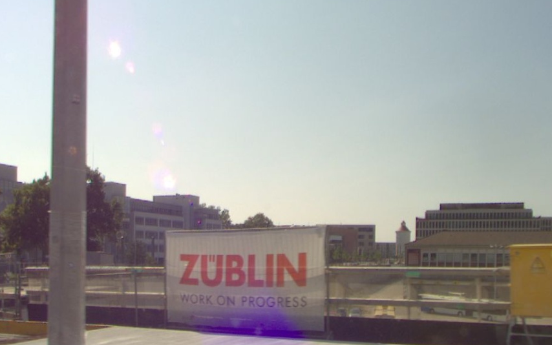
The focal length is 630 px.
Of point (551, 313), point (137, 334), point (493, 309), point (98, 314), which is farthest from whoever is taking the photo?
point (98, 314)

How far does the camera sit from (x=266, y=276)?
1114 centimetres

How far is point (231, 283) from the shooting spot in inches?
450

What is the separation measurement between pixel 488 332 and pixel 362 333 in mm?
1898

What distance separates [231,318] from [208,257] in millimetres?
1187

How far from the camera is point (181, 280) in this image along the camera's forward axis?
39.5 feet

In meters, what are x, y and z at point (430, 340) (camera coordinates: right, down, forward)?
(2.37, 2.50, 9.79)

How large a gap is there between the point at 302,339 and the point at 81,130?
5.17 metres

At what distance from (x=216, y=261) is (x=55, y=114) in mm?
5776

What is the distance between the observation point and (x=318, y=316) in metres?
10.7

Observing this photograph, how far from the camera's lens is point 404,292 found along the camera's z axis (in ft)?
33.0

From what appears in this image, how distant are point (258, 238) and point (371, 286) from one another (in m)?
2.19

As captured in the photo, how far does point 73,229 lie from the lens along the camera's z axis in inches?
252

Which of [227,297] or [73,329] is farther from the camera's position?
[227,297]

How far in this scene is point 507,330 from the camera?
9.33 metres

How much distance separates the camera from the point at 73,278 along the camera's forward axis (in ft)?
20.9

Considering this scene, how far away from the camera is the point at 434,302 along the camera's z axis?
32.5 feet

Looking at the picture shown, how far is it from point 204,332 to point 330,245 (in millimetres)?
2699

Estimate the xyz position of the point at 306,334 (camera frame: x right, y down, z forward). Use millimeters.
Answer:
(518, 2665, 10734)

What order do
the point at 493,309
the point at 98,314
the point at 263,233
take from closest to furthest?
the point at 493,309 → the point at 263,233 → the point at 98,314

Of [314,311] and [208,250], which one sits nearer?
[314,311]

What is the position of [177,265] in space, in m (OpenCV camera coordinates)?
(-1.91, 1.73, 12.08)

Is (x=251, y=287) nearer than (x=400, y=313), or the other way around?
(x=400, y=313)
